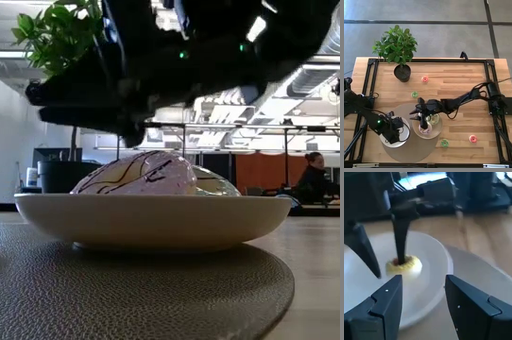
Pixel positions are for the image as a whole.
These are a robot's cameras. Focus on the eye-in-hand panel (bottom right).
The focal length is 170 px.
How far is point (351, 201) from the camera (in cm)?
13.4
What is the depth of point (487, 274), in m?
0.25
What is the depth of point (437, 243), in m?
0.28
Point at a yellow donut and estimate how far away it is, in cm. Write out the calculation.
Location: (410, 265)
Edges: (386, 267), (422, 267)
Apparent span = 422 - 386 = 36 px
Actual span: about 4.7 cm
Depth = focal length * actual span / apparent span = 170 * 4.7 / 36 = 22.2 cm
